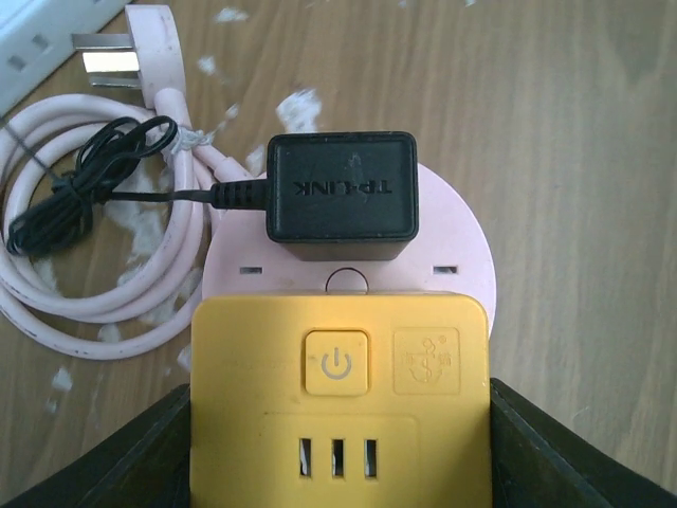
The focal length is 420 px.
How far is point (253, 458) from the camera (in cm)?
7.9
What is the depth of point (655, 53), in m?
0.17
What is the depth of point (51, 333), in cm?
16.8
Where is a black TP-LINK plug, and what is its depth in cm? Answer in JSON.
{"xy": [342, 196], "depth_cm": 9.3}
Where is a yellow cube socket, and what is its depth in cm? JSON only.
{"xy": [342, 402], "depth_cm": 7.9}
